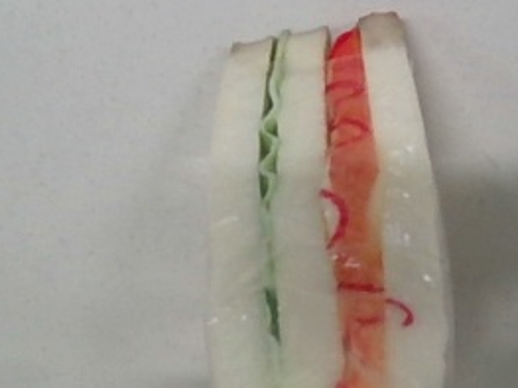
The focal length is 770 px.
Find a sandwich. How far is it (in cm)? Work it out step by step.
Location: (327, 312)
Endpoints: (207, 328), (452, 328)
Size in pixels = 452 − 207 = 245 px
Actual size ≈ 4.7 cm
Distance = focal length × actual size / size in pixels = 770 × 4.7 / 245 = 14.8 cm
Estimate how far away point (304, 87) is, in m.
0.17
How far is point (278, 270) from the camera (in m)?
0.15
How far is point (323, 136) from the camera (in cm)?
15.8
